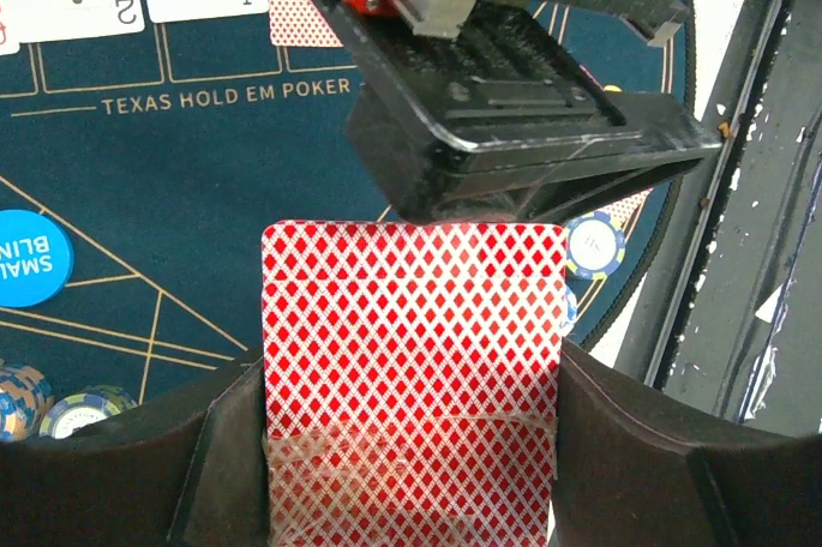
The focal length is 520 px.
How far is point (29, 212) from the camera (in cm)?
26.3
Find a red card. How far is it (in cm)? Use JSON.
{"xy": [413, 312], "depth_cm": 10.8}
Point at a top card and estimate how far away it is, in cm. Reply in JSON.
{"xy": [177, 1], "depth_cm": 27.9}
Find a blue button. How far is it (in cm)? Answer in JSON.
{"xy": [17, 247], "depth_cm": 26.1}
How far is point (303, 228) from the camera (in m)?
0.10
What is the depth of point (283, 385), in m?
0.10
